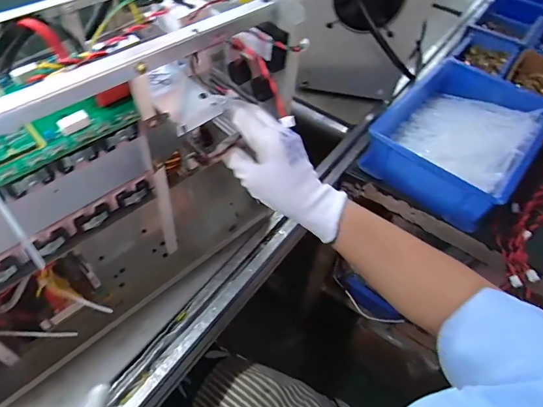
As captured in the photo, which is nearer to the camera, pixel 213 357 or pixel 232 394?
pixel 232 394

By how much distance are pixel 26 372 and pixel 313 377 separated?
97.4 cm

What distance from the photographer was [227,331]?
1198 mm

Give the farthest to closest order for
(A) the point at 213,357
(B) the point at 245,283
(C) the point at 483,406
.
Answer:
(A) the point at 213,357
(B) the point at 245,283
(C) the point at 483,406

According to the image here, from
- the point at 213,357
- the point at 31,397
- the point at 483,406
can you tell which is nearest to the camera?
the point at 483,406

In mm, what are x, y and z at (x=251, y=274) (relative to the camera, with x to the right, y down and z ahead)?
(-29, 99, 531)

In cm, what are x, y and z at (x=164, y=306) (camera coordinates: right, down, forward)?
(-13.9, 13.3, 48.8)

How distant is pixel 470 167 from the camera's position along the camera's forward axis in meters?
0.634

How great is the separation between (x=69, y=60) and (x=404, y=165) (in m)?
0.461

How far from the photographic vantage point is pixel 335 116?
0.785 metres

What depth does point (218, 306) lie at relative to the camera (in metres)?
0.495

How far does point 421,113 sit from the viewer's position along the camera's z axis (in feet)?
2.306

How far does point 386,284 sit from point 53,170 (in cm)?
33.8

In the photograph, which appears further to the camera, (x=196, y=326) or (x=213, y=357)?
(x=213, y=357)

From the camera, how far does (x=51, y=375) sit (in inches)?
16.47

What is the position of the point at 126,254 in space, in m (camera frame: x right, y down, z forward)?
(-0.197, 0.068, 0.505)

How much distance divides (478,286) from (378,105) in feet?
1.592

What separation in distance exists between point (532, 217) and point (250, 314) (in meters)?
0.843

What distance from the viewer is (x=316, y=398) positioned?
22.99 inches

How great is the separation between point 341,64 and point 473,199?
35.7cm

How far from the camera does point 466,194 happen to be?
0.554 metres

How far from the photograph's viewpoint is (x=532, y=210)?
2.066 ft
